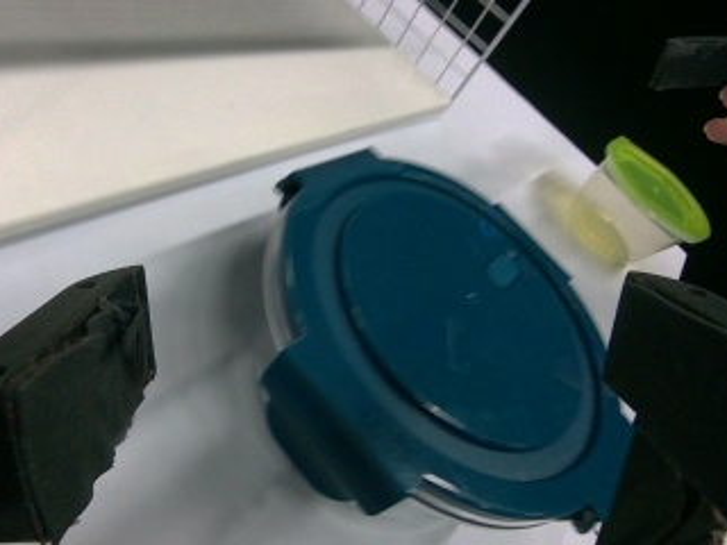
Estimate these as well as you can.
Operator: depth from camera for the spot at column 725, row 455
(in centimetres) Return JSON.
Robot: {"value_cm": 7.0}
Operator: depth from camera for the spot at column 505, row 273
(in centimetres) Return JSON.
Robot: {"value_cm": 20.7}
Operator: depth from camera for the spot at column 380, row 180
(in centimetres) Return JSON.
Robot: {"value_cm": 20.5}
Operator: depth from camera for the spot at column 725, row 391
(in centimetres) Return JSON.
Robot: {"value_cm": 7.0}
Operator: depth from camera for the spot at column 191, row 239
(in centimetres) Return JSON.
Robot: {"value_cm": 22.2}
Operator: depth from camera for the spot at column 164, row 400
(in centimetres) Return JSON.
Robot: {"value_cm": 17.4}
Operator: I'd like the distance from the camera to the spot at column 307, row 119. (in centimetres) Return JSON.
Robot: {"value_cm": 30.4}
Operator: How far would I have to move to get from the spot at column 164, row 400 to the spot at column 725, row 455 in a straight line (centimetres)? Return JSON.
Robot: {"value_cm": 16.1}
